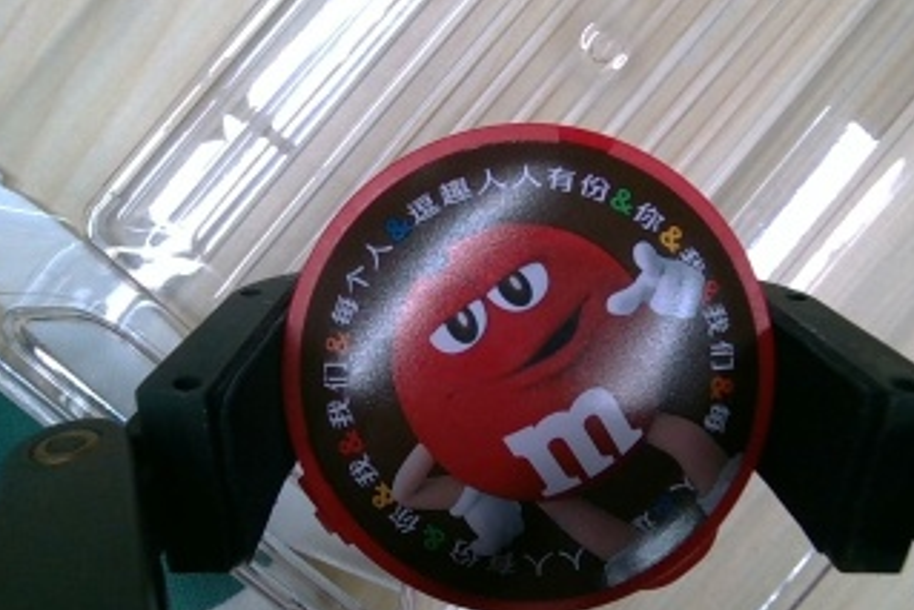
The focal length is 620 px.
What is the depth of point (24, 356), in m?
0.16
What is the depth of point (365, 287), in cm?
8.2
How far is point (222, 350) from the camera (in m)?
0.08
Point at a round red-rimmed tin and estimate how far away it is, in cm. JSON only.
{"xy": [528, 325], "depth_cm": 8.1}
